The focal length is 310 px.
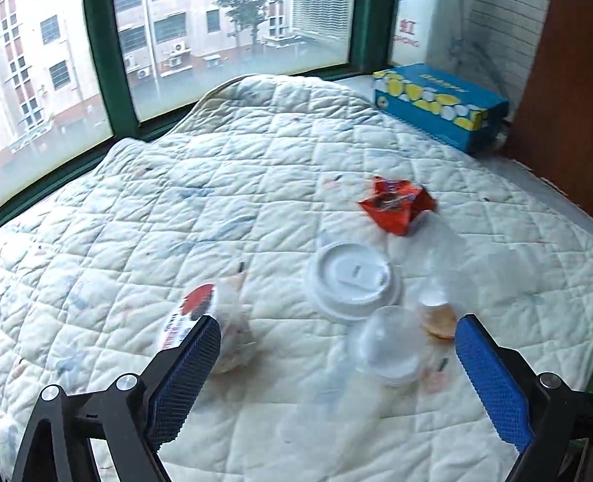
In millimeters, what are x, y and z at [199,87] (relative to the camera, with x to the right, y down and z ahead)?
(-212, -318, 570)

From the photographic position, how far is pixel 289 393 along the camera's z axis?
0.23 meters

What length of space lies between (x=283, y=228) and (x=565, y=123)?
0.46 metres

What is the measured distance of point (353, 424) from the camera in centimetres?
20.7

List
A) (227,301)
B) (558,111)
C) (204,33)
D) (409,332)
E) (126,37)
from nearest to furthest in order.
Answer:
(409,332), (227,301), (558,111), (126,37), (204,33)

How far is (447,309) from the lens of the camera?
229 mm

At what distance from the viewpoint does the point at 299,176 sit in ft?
1.35

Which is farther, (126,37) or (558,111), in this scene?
(126,37)

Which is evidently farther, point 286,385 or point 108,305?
point 108,305

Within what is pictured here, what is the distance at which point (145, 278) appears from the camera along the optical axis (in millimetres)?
311

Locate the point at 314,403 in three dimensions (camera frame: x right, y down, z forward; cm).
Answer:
(1.1, 13.0, 22.2)

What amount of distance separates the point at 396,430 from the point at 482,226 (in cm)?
26.5

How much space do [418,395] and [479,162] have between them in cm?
39.1

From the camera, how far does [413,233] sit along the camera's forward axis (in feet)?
1.09

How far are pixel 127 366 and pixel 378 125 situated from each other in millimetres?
513

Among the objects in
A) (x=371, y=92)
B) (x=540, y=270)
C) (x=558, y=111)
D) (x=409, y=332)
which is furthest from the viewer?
(x=371, y=92)

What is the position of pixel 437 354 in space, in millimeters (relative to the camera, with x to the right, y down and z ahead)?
(122, 102, 239)

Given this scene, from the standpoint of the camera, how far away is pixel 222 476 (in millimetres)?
182

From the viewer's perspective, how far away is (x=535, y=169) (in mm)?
404

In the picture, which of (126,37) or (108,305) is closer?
(108,305)

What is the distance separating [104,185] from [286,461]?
1.496ft

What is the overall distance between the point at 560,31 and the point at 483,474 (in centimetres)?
56.1

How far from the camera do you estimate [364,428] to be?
20.4 centimetres
